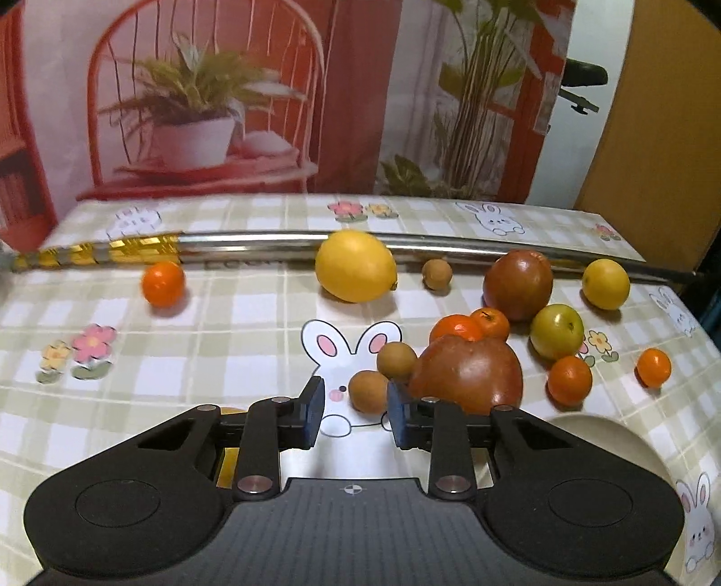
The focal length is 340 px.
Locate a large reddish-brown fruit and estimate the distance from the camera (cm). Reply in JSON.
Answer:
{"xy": [468, 372], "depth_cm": 15.8}

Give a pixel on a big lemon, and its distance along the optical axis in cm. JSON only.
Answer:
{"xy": [356, 266], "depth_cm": 23.5}

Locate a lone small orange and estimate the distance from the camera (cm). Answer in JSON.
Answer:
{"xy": [163, 284], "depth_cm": 22.2}

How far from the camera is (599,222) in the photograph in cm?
49.0

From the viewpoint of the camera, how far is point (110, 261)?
0.847 ft

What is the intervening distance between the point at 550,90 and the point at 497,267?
577mm

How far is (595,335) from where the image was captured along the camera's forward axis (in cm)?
26.8

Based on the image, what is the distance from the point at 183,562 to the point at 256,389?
0.168m

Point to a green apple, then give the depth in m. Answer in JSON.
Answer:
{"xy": [557, 331], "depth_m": 0.217}

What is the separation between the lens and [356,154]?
0.567 metres

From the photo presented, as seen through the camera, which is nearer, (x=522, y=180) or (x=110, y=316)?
(x=110, y=316)

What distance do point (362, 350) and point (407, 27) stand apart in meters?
0.519

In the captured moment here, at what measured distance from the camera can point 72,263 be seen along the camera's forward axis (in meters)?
0.251

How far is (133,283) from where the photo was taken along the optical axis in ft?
0.824

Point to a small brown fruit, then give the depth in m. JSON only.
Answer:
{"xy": [367, 391], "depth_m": 0.186}

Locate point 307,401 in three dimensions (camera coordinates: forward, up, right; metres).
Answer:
(0.111, -0.034, -0.016)

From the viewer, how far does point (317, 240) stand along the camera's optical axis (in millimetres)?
280

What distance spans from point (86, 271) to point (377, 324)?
287 millimetres

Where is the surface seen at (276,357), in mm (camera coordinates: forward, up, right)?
(219, -36, -52)

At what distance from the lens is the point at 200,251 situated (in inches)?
10.56

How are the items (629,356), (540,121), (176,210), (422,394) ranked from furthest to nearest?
(540,121), (176,210), (629,356), (422,394)

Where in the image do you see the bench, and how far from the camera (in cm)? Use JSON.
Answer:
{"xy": [235, 315], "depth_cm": 24.2}

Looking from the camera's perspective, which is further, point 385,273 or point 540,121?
point 540,121
